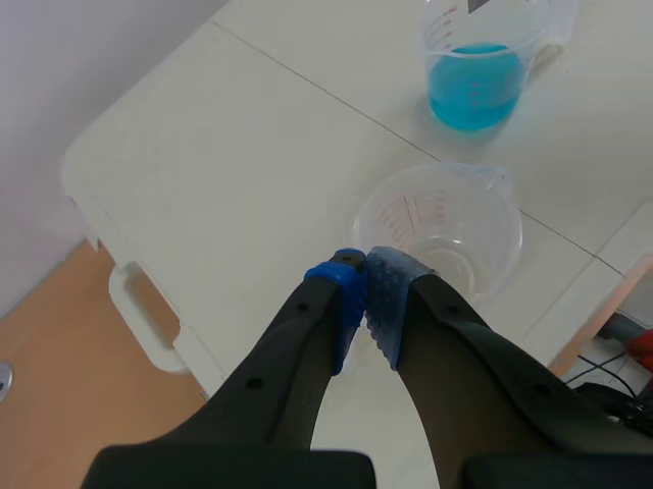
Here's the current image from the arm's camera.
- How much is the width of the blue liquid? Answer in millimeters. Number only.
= 70
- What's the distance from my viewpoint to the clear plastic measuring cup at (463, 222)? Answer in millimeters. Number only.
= 286
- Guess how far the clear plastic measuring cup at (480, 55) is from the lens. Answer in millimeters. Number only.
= 273
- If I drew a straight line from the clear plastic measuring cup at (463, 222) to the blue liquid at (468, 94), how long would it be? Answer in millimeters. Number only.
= 103
